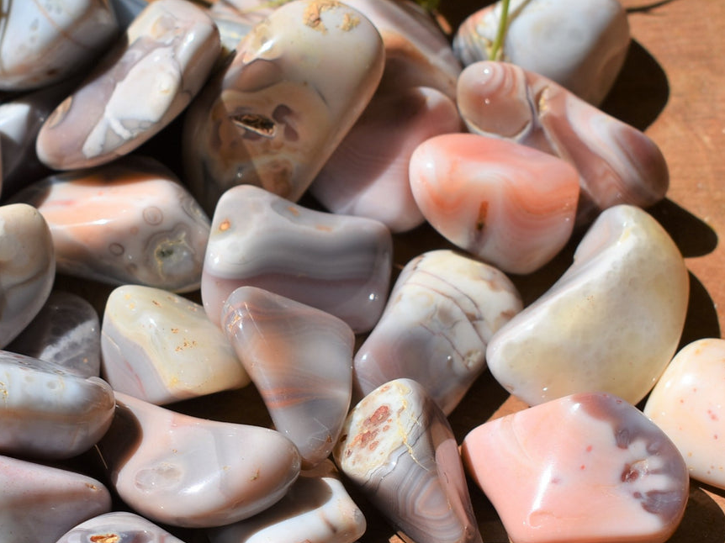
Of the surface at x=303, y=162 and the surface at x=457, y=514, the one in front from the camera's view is the surface at x=457, y=514.
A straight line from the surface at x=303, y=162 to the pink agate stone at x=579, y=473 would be 5.9 cm long.
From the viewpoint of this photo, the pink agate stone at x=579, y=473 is 16.3 cm away.
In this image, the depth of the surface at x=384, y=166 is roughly 19.4 cm.
